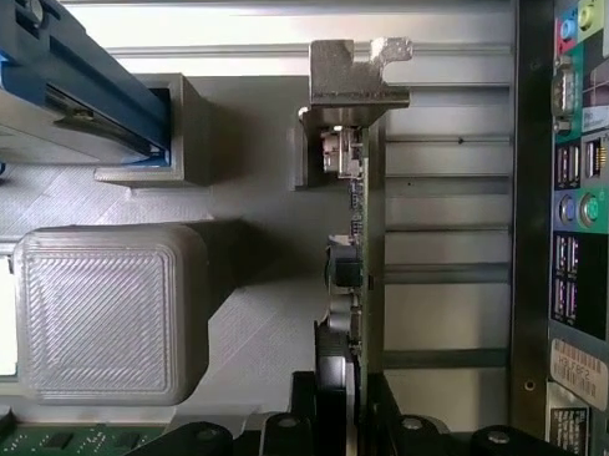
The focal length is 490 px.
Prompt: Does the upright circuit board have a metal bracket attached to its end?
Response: Yes, a metal bracket is attached to the end of the upright circuit board.

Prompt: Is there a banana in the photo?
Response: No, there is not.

Prompt: Say the depth of point x=387, y=358. No need to be exact. Answer in a sentence.
Response: The camera sees point x=387, y=358 at a depth of 224 mm.

Prompt: What's the z-distance of the grey block @ x=113, y=308 from the camera? No need to be exact. Answer in a sentence.
Response: The grey block @ x=113, y=308 sits 74 mm from the camera.

Prompt: For this image, determine the depth of point x=575, y=122. No need to be exact. Answer in a sentence.
Response: In this image, the depth of point x=575, y=122 is roughly 187 mm.

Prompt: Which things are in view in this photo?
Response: The photo shows a grey rounded square object, a blue and grey object in a grey holder, an upright circuit board with a metal bracket, a panel of computer ports, part of a green circuit board, and black gripper fingers.

